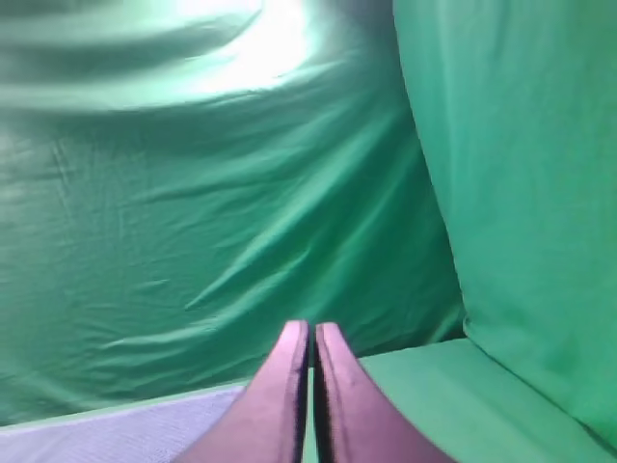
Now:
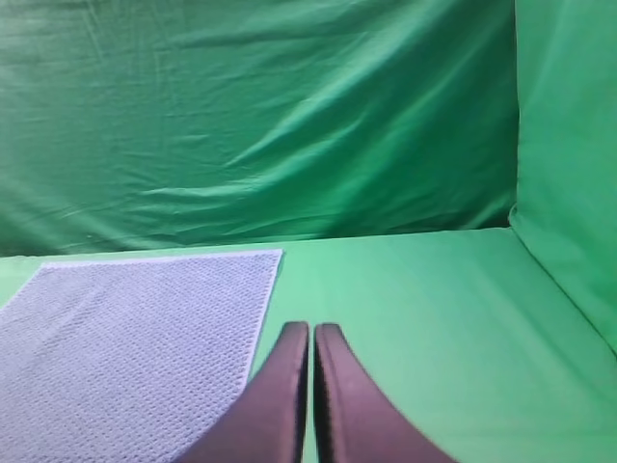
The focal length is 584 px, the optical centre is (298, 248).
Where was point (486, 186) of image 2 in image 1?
[434, 306]
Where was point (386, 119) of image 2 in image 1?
[331, 249]
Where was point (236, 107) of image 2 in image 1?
[193, 250]
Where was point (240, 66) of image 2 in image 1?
[195, 212]
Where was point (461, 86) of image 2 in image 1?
[393, 213]
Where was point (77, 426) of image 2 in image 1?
out of view
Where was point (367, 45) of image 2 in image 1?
[306, 186]
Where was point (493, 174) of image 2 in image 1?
[438, 293]
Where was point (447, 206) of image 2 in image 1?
[402, 330]
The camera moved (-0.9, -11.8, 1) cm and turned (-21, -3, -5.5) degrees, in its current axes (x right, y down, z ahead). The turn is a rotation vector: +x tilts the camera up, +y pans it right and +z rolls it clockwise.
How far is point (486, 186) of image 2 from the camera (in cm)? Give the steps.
In image 1: (434, 306)
Lens distortion: small
Corrected for the turn = (434, 306) rotated by (21, 3, 5.5) degrees = (475, 103)
Shift in y = 103 − 186 = -83 px
Pixels from centre = 103 − 248 = -145 px
Depth = (focal length × move down − pixels from centre × move ahead) / shift = (584 × (-11.8) − (-145) × 1) / (-83) = (-6891.2 − (-145)) / (-83) = -6746.2 / (-83) = 81.3 cm
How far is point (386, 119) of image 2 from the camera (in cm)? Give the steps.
In image 1: (331, 249)
Lens distortion: small
Corrected for the turn = (331, 249) rotated by (21, 3, 5.5) degrees = (376, 30)
Shift in y = 30 − 119 = -89 px
Pixels from centre = 30 − 248 = -218 px
Depth = (focal length × move down − pixels from centre × move ahead) / shift = (584 × (-11.8) − (-218) × 1) / (-89) = (-6891.2 − (-218)) / (-89) = -6673.2 / (-89) = 75.0 cm
